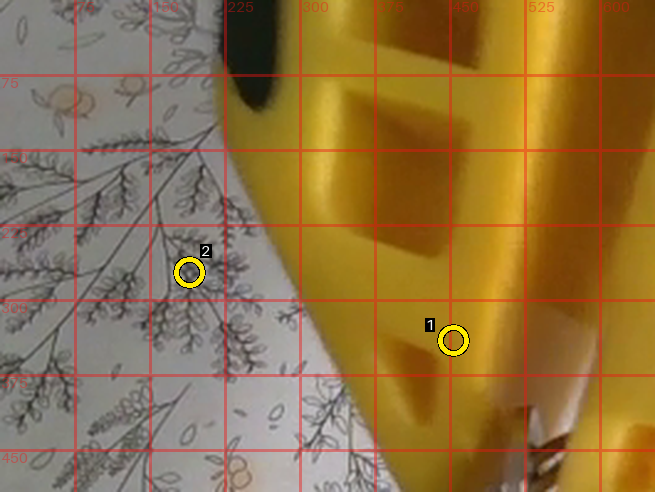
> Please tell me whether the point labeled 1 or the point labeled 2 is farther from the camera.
the point labeled 2
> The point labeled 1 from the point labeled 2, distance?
roughly 9.0 in
